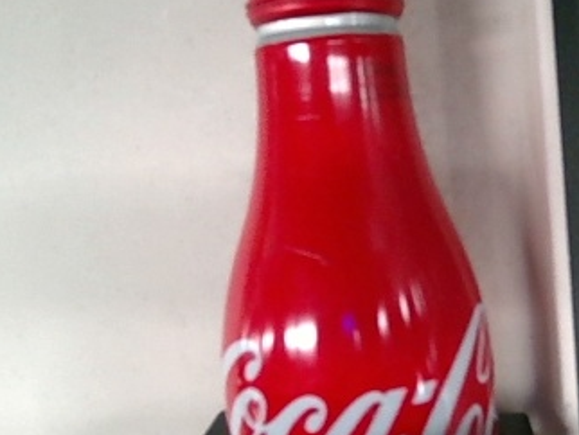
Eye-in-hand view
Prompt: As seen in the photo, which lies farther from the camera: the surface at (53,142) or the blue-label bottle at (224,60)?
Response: not in frame

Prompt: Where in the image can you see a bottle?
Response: (356,315)

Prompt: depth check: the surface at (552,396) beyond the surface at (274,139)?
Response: yes

